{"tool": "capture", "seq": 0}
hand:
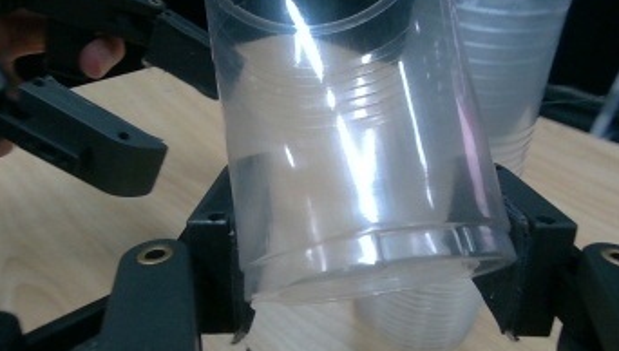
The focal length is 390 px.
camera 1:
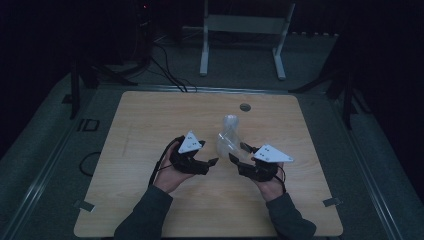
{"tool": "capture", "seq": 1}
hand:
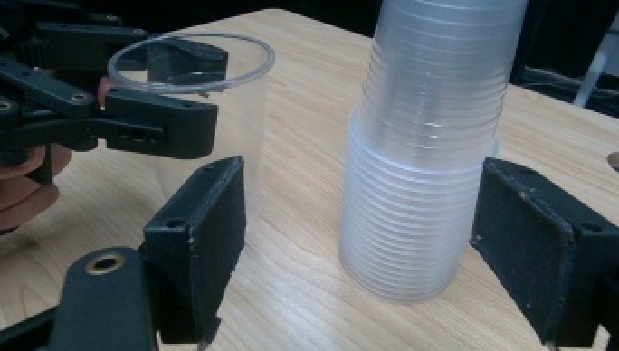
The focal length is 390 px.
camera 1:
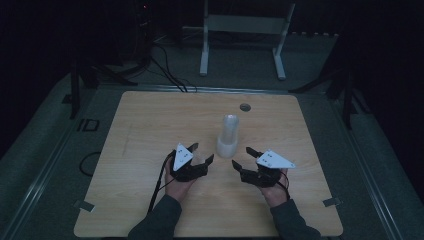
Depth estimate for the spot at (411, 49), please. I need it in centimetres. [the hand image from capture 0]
7.3cm.
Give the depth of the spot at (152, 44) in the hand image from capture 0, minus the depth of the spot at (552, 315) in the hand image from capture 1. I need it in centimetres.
9.6cm.
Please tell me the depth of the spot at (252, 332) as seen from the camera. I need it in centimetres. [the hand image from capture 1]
20.1cm.
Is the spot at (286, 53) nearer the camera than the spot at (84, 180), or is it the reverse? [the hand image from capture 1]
The spot at (84, 180).
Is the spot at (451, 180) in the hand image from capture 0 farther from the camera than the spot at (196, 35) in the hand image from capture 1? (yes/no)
No.
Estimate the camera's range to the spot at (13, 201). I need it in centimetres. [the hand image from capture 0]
30.8cm.
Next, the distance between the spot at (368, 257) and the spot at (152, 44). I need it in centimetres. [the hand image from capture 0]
14.9cm.
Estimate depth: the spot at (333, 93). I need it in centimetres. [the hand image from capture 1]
41.7cm.
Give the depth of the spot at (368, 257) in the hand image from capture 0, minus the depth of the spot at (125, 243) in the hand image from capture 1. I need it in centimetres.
-18.3cm.
